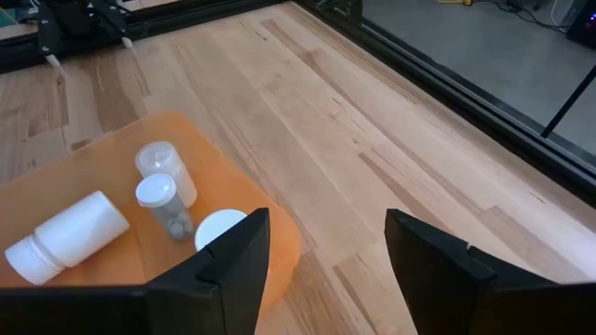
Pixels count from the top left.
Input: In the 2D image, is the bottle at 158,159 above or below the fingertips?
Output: above
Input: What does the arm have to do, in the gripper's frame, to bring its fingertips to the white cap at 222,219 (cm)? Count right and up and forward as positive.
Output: (-6.1, -3.8, 6.7)
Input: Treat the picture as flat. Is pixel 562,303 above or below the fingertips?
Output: below
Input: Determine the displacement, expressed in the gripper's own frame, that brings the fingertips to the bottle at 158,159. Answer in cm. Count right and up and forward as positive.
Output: (-12.4, -2.0, 12.7)
